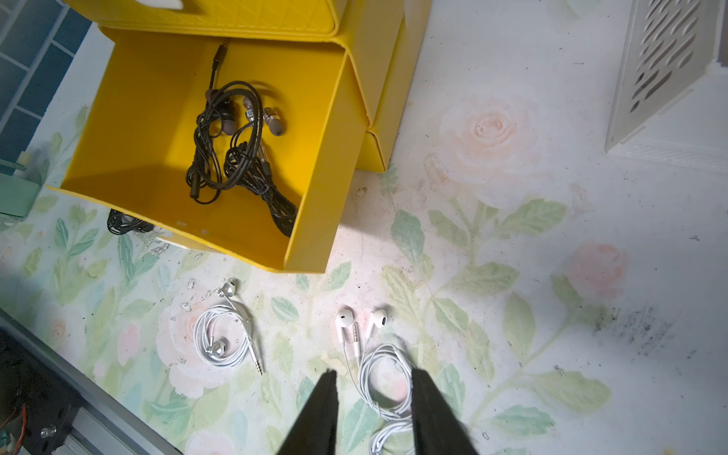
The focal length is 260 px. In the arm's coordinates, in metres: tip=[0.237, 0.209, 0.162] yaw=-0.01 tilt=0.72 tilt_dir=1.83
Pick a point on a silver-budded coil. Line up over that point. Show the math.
Silver-budded coil: pixel (225, 334)
Spot straight below the gripper: (405, 332)
Gap right in the image: about -0.195 m
Gap up in the image: about -0.009 m
Image right, in the arm's axes = (cos(yaw), sin(yaw)) = (cos(-0.01), sin(-0.01)) = (1.000, -0.010)
Image up, in the arm's axes = (-sin(yaw), cos(yaw)) = (0.010, 1.000)
Move = gap right * image right + gap up * image up = -0.195 * (1.000, -0.010) + (-0.009) * (0.010, 1.000) = (-0.195, -0.007) m
Goal = tip + move = (0.237, 0.209) + (-0.195, -0.007) = (0.042, 0.202) m
Length of the move = sqrt((-0.195)^2 + (-0.007)^2) = 0.195 m
Lined up before the move (within 0.02 m)? 0.195 >= 0.02, so no
